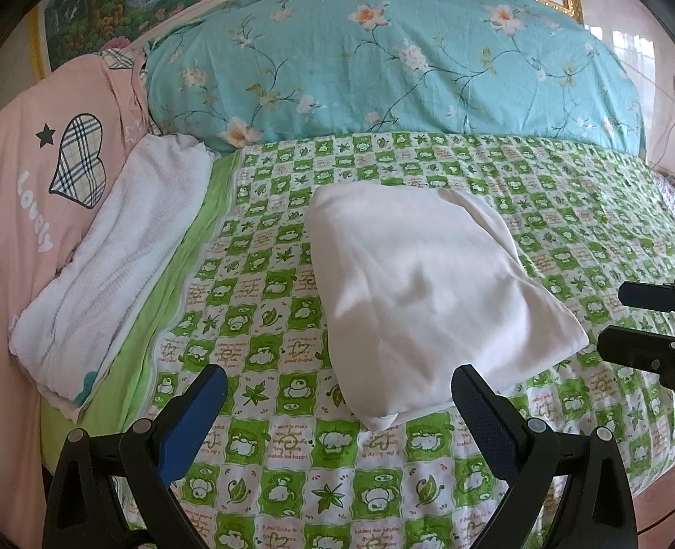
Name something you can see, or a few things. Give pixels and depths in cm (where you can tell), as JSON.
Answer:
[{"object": "large blue floral duvet", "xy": [390, 70], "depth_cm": 44.6}, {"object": "rolled white towel", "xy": [115, 281], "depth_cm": 33.8}, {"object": "green checked bedsheet", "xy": [300, 488], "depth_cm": 17.6}, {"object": "white garment", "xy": [425, 287], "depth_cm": 24.1}, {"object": "pink pillow", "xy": [43, 201]}]

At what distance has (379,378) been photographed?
0.183 meters

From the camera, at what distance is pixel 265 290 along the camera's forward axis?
339mm

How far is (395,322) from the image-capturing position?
0.211 meters

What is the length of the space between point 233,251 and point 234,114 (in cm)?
34.8

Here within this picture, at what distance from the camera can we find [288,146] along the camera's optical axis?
553mm

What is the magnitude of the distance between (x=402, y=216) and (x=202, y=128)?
21.14 inches

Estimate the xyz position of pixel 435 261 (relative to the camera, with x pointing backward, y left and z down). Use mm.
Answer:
(-265, -97, -14)

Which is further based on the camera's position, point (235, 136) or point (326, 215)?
point (235, 136)

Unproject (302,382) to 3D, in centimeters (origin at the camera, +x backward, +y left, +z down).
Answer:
(-24.8, 3.4, 10.2)

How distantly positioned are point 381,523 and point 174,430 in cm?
18.8

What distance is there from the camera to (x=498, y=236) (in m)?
0.298

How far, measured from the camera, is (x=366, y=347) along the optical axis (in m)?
0.204

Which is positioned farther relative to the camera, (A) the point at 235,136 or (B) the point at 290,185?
(A) the point at 235,136

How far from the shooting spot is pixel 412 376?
0.179 m

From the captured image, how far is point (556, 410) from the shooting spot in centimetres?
18.0

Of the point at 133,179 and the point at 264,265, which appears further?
the point at 133,179

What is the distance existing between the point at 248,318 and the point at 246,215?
9.01 inches
